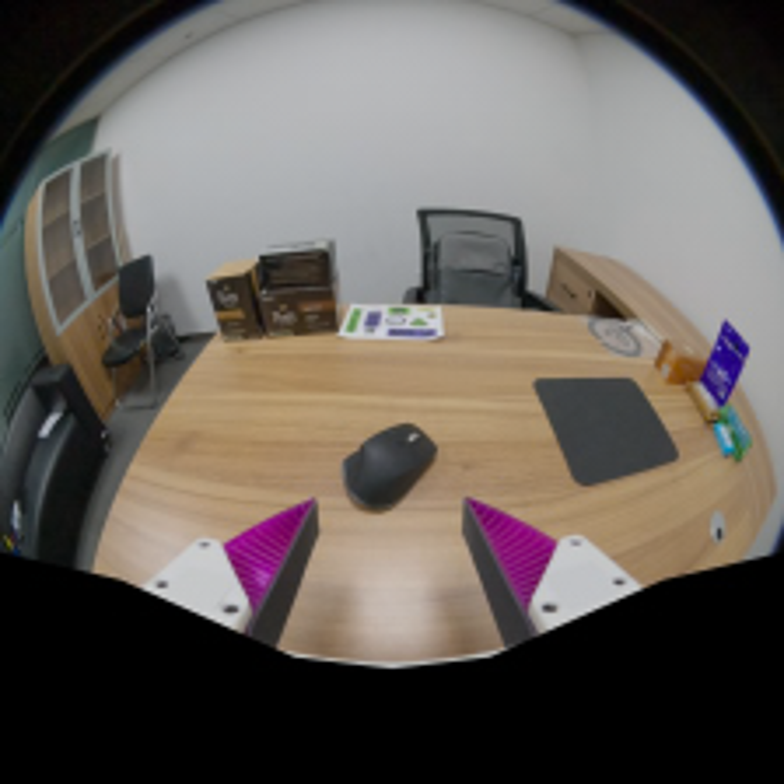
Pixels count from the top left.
- What would you say the width of the dark computer mouse at pixel 386,463 is?
- 63 millimeters
- How long is the dark computer mouse at pixel 386,463 in reality?
- 106 millimeters
- Farther one, the box at pixel 232,288 or the mousepad at pixel 607,428?
- the box
